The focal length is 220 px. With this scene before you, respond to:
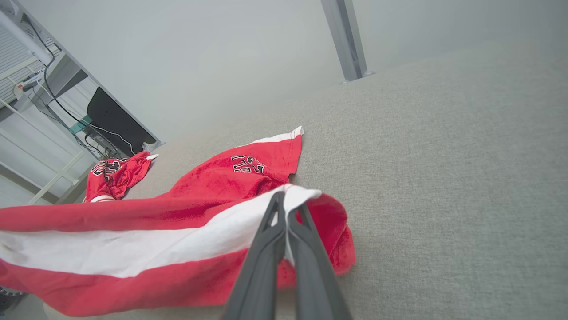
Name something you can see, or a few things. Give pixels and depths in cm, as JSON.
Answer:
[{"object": "garment", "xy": [177, 230], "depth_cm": 18.5}]

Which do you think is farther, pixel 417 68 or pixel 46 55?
pixel 46 55

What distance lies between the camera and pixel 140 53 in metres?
0.763

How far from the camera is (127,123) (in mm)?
1439

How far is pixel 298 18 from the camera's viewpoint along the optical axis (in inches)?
22.43

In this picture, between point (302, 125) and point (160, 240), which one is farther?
point (302, 125)

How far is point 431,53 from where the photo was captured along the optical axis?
0.554 meters

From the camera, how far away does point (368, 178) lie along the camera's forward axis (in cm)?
21.6

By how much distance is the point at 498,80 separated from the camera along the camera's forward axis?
0.229 meters

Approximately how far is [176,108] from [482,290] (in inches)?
40.92

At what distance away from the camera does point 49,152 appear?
205.8 cm

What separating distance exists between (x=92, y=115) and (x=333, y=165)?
5.533 feet

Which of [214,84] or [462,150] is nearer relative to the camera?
[462,150]

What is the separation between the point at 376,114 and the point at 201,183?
0.244 metres

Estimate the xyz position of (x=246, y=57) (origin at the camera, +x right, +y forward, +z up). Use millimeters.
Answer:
(-119, 683, 380)

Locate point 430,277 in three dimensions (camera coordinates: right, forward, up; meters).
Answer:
(0.099, 0.146, -0.067)

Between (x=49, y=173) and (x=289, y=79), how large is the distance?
2663 millimetres

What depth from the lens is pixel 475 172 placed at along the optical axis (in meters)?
0.174
